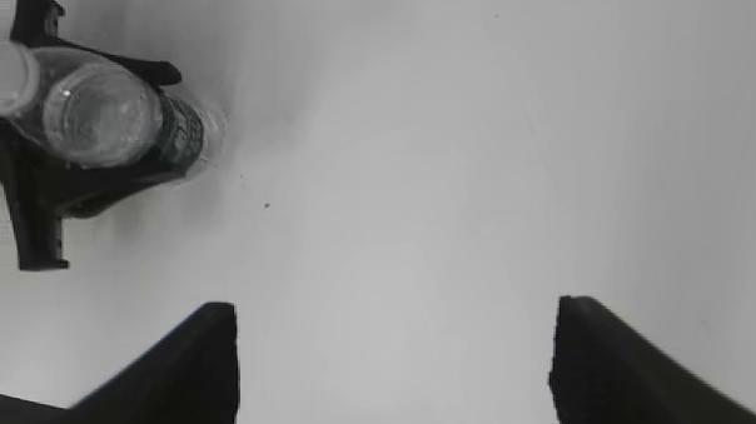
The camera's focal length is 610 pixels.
You're trying to reach the cap. Move left or right? left
To grab the bottle, do I steer left or right? left
In the tool frame, what's the up-or-down component of the offset to the bottle from the tool axis? Report lengths in mm. Roughly is fine. Just the number. Positive means up. 2
Which direction, up or down in its own view, must the hand go to point right at the cap? up
Approach-axis distance from fingertips to the bottle, please. Report lengths in mm. Roughly is fine. Just the number. 191
I want to know how far the cap is from the camera. Report lengths in mm. Roughly is fine. Just the number. 256
